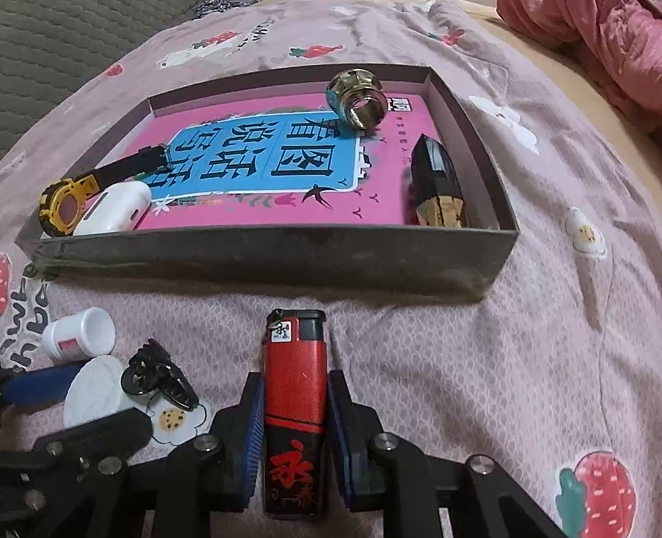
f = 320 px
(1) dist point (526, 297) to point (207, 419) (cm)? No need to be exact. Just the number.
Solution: 16
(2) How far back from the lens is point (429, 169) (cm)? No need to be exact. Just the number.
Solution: 15
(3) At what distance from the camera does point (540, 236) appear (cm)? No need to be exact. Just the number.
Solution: 16
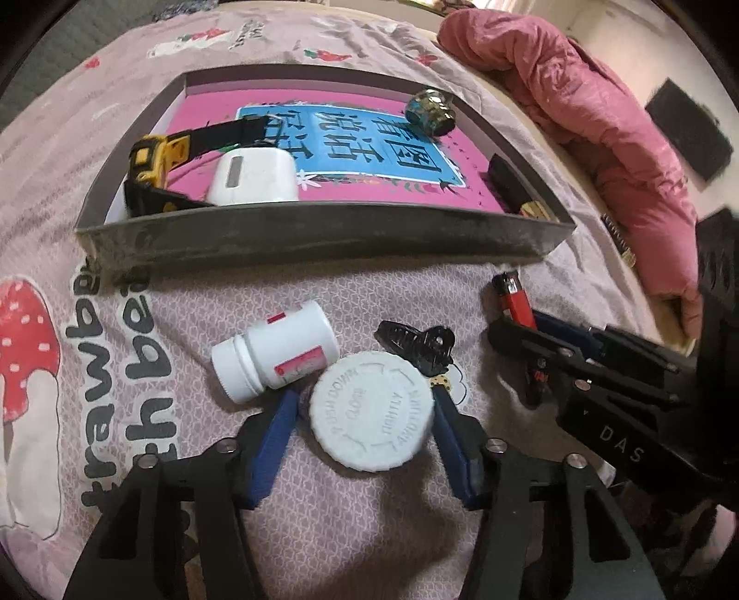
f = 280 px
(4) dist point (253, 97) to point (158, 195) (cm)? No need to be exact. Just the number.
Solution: 19
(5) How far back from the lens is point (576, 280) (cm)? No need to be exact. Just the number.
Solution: 19
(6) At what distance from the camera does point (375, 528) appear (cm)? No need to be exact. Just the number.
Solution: 9
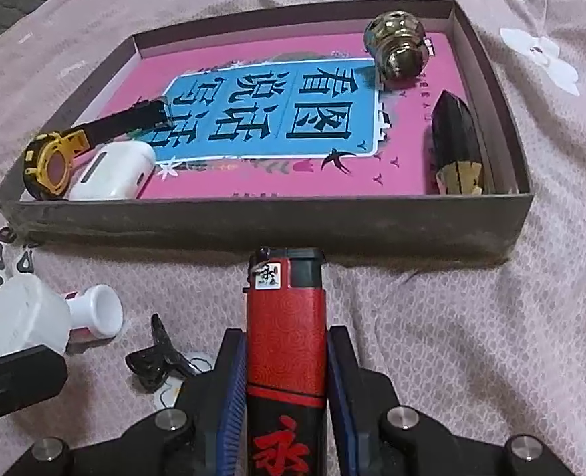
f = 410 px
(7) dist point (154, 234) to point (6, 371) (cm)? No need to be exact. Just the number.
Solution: 11
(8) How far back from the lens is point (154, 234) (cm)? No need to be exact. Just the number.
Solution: 20
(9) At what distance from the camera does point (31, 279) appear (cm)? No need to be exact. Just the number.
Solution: 13
